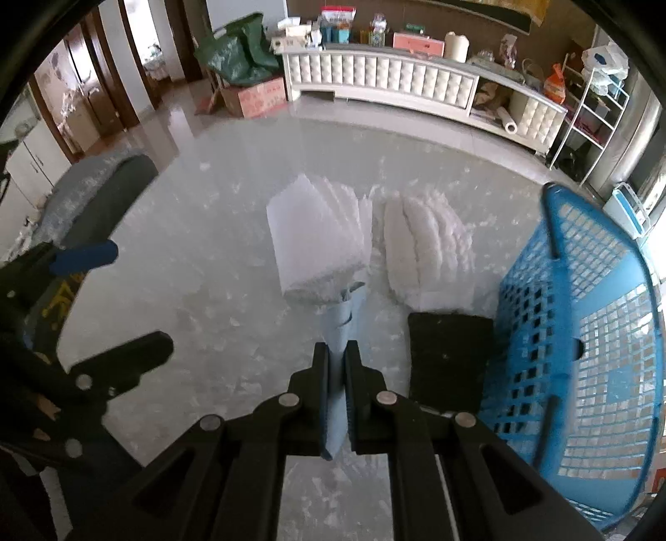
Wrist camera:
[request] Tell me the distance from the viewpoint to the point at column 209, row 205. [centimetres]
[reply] 27.9 centimetres
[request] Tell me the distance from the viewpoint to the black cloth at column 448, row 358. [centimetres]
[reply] 18.3 centimetres
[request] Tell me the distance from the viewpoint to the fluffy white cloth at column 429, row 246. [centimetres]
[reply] 22.7 centimetres
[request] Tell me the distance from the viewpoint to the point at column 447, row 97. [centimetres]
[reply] 100.9 centimetres
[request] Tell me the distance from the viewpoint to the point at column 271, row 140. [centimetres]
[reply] 34.2 centimetres
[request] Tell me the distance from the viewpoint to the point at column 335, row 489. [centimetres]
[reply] 14.4 centimetres
